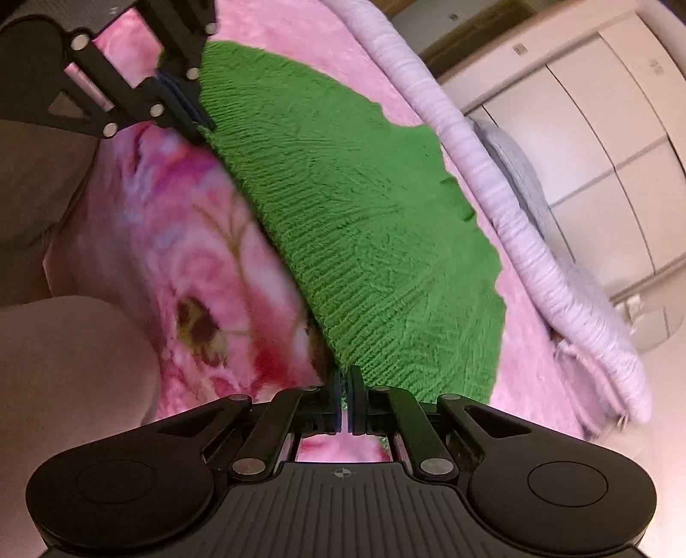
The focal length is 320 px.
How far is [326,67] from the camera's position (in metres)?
0.46

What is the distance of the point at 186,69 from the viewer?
150 millimetres

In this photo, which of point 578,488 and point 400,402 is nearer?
point 578,488

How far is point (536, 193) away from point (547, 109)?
3.239ft

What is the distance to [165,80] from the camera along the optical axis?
0.14 meters

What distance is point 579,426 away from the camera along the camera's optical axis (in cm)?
71.8

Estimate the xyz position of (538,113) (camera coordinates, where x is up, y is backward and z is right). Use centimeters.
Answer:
(103.1, -131.1, 109.3)

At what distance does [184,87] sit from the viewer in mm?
154

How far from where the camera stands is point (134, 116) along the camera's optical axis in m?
0.14

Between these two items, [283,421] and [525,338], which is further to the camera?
[525,338]

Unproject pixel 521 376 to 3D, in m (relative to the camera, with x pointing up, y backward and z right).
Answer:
(-0.122, -0.443, 0.286)

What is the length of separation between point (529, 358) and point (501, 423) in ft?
1.87

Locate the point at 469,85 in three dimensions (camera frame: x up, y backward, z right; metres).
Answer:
(1.161, -1.365, 0.695)

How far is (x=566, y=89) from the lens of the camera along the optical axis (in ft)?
3.87

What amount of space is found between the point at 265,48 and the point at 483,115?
160.2 centimetres

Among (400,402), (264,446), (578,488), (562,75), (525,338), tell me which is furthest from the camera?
(562,75)

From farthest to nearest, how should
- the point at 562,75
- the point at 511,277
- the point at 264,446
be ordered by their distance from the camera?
the point at 562,75 → the point at 511,277 → the point at 264,446

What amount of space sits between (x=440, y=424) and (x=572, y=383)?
92.2 centimetres

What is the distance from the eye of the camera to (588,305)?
0.71 meters

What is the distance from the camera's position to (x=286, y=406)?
8.5cm

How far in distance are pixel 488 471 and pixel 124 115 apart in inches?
8.91

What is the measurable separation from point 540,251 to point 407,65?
2.130 feet

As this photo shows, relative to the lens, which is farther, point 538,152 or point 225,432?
point 538,152
